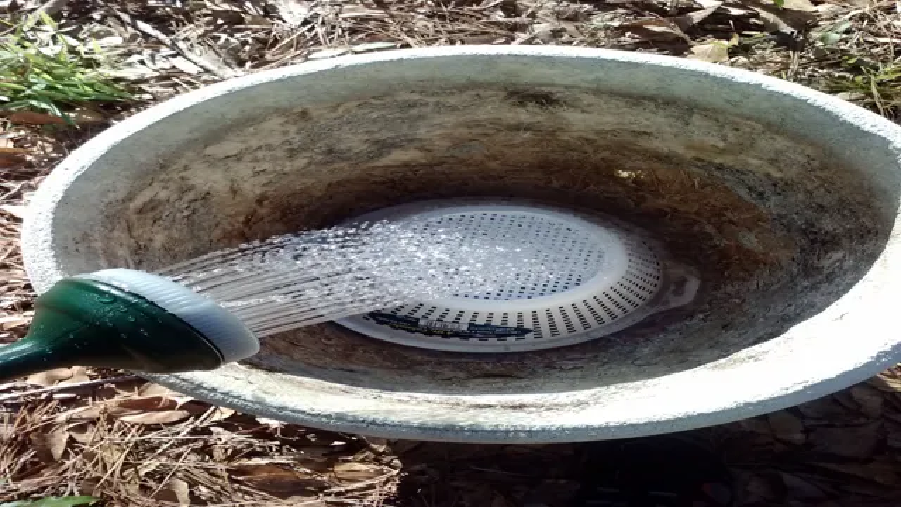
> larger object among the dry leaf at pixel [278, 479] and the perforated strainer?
the perforated strainer
